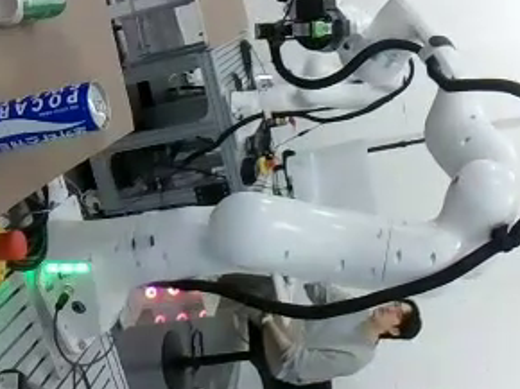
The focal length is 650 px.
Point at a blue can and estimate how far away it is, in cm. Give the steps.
Position in the image: (74, 110)
Edges: (39, 94), (51, 139)
Apparent span = √((51 - 39)² + (139 - 94)²) = 47 px
Actual span ≈ 4.9 cm
Distance from the camera = focal length · actual span / apparent span = 650 · 4.9 / 47 = 67.8 cm
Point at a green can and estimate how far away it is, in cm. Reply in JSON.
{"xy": [34, 0], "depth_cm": 71.8}
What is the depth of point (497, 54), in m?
3.959
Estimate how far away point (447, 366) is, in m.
3.706
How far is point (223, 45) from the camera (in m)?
2.802
